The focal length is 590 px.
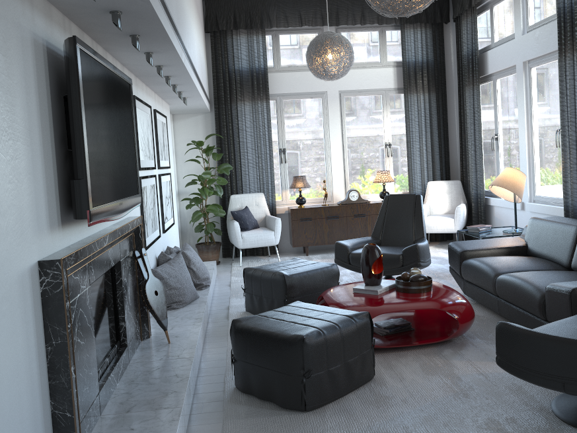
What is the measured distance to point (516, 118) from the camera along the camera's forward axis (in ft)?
20.9

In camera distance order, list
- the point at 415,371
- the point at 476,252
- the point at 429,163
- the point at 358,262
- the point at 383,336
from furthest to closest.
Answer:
the point at 429,163, the point at 358,262, the point at 476,252, the point at 383,336, the point at 415,371

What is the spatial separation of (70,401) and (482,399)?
6.09 feet

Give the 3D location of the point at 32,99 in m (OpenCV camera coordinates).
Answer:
(-0.90, -0.41, 2.06)

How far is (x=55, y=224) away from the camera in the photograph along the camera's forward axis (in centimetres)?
223

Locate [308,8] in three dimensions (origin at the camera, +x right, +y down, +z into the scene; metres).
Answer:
(0.26, -2.65, 7.36)

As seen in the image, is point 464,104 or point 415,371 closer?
point 415,371

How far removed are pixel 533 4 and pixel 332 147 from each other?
298cm

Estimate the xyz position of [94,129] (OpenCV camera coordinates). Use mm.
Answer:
(-806, -364, 2447)

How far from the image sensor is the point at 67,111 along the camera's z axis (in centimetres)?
247

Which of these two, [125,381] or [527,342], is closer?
[527,342]

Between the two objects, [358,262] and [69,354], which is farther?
[358,262]

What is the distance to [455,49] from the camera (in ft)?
25.4

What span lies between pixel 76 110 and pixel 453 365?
2.36 metres

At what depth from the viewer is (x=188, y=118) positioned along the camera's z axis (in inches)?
296

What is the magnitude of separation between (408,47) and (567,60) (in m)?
2.79

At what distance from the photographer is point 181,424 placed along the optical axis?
253cm

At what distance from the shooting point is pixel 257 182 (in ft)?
24.7

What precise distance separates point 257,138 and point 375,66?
1.85 metres

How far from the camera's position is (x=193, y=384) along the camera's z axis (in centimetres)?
314

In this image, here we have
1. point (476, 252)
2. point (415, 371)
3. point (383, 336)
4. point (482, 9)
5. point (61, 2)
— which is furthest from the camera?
point (482, 9)

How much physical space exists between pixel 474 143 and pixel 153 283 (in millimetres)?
4885

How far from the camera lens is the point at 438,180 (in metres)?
7.73
